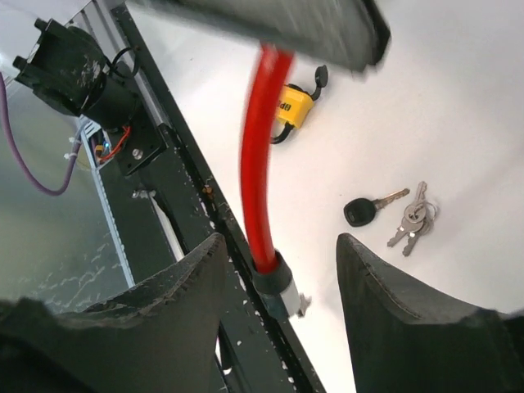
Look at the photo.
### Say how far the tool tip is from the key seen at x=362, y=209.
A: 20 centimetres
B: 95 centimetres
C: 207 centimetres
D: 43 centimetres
A

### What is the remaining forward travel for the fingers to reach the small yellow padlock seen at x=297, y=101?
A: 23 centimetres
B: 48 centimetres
A

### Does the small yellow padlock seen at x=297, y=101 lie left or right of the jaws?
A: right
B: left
A

